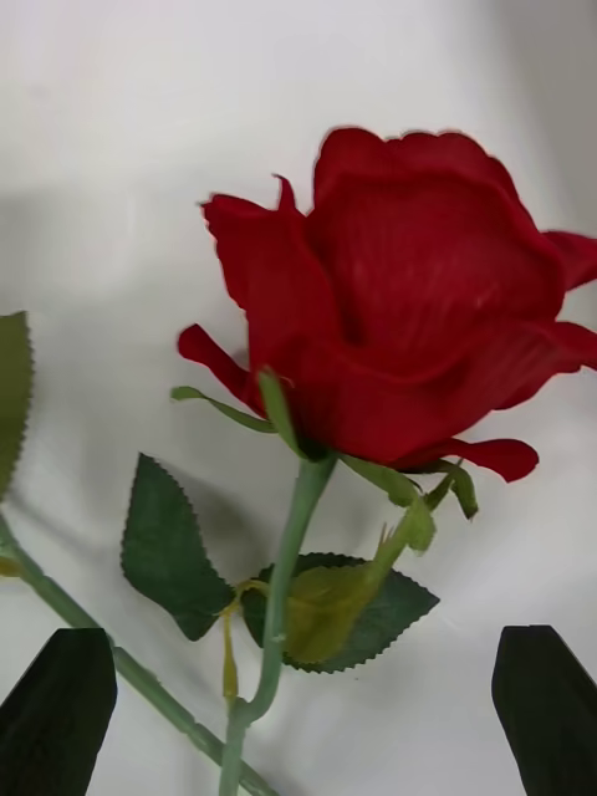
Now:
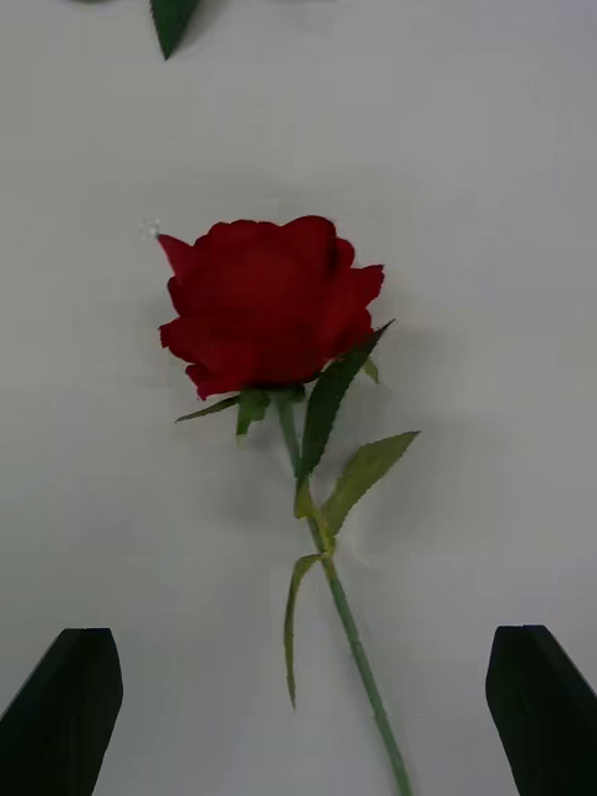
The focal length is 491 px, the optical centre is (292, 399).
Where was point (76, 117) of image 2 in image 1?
out of view
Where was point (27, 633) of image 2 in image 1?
out of view
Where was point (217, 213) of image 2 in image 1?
out of view
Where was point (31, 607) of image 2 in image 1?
out of view
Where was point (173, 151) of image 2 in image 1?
out of view
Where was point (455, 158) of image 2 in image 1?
out of view
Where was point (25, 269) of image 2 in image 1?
out of view
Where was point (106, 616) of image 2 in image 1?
out of view
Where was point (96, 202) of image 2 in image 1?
out of view
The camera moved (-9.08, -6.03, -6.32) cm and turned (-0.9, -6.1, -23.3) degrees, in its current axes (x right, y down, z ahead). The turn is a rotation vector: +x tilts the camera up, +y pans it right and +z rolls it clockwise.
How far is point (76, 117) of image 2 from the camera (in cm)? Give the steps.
Same point in image 1: out of view, so can't triangulate
Estimated depth ≈ 24.6 cm
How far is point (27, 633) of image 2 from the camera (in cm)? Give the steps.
Same point in image 1: out of view, so can't triangulate
Estimated depth ≈ 26.0 cm
